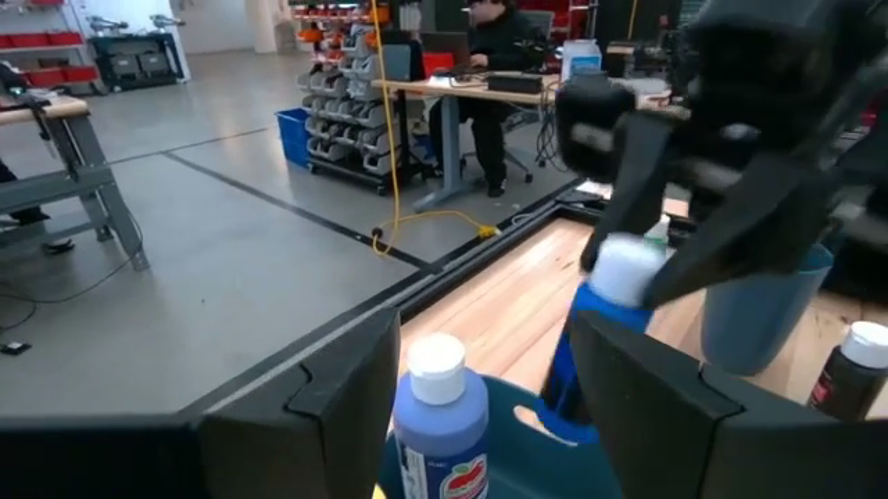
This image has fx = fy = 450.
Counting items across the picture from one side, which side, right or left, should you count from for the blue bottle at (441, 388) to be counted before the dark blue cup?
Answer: Left.
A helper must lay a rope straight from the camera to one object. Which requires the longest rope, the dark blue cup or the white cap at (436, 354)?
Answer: The dark blue cup.
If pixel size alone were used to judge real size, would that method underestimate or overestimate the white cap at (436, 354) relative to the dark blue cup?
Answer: Overestimate.
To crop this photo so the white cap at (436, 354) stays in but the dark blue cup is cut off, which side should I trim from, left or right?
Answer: Right.
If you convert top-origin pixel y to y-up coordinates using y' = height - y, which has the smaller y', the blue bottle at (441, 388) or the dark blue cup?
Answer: The blue bottle.
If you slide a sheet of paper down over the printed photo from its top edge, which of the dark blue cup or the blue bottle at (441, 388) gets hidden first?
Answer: The dark blue cup.
